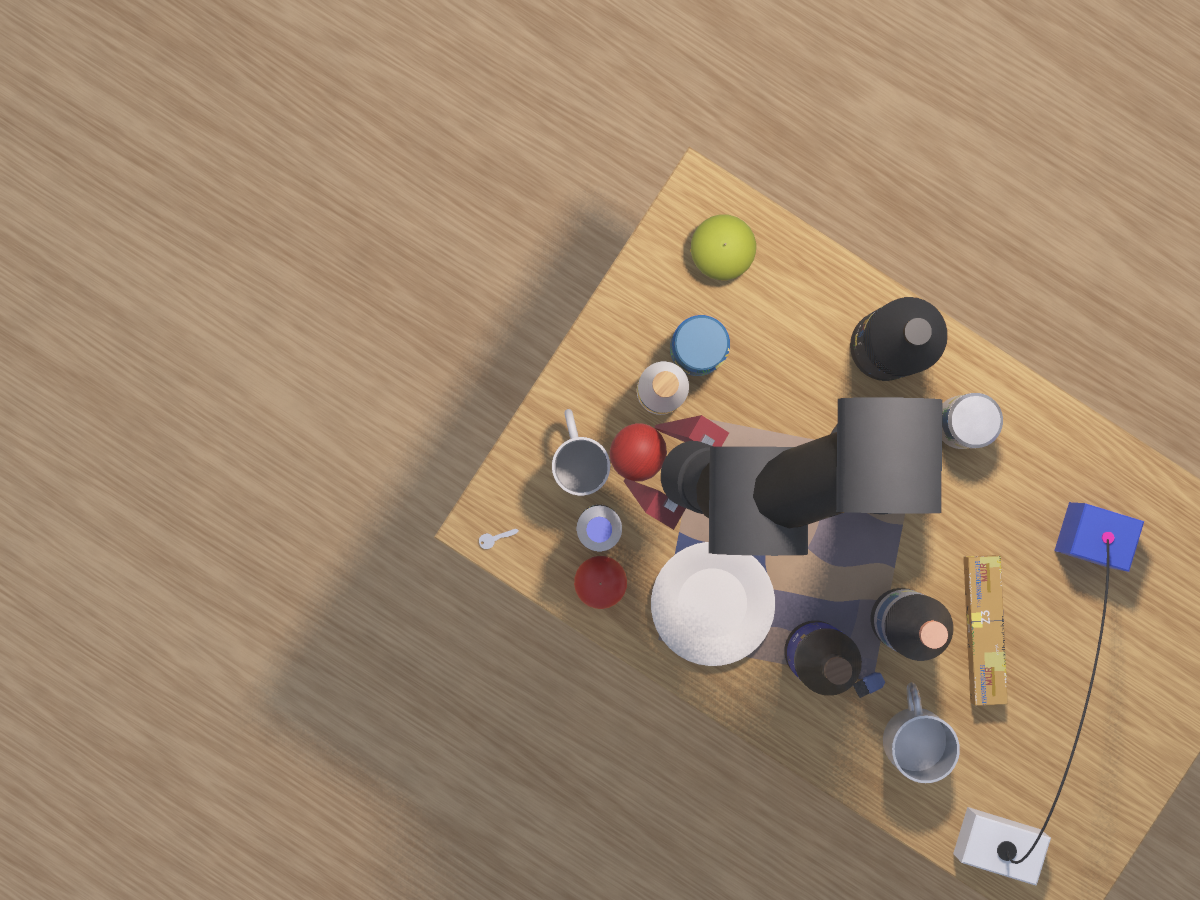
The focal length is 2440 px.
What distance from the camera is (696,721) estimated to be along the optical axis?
365.4 cm

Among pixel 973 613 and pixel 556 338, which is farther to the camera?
pixel 556 338

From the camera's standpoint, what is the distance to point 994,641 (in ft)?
9.78

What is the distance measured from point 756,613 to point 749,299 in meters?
0.39

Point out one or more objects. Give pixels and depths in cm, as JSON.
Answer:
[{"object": "plate", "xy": [712, 605], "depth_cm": 301.9}]

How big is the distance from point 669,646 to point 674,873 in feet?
2.49

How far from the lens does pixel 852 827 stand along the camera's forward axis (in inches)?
143.80

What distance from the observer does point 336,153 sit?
366.0cm

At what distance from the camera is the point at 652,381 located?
2.83 meters

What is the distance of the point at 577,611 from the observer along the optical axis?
302.3 cm

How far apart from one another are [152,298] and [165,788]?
73.4cm

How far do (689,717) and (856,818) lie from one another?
0.29 m

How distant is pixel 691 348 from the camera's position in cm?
290.2

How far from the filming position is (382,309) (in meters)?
3.66

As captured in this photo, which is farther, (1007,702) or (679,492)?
(1007,702)

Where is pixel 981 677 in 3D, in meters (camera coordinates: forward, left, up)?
(2.981, -0.466, -0.278)

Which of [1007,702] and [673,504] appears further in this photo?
[1007,702]

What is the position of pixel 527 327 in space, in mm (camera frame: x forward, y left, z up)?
(3658, 109, 184)
